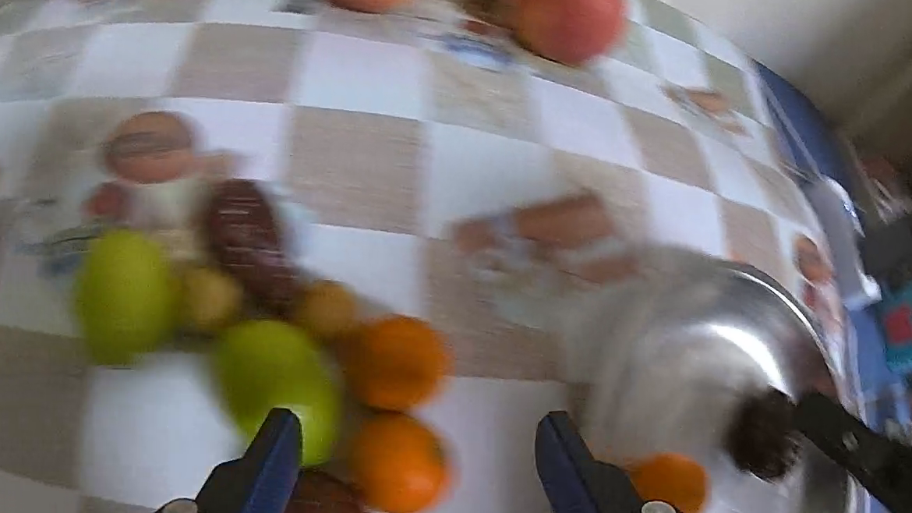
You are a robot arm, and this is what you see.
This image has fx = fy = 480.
(1) how wide would u say the orange at (398, 465) is
Roughly is fine.
Solution: 0.03 metres
(2) Could you estimate how far the orange at (398, 465) is from the camera? Roughly is fine.
Solution: 0.15 metres
